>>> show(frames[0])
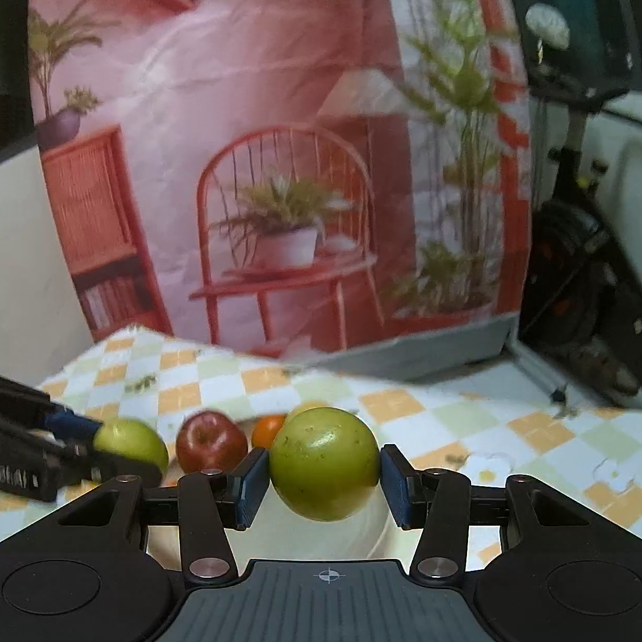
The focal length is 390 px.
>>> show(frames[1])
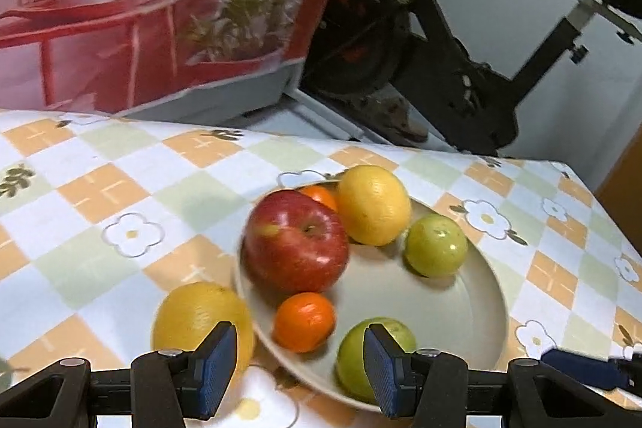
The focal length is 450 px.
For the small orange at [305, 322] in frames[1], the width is 4 centimetres.
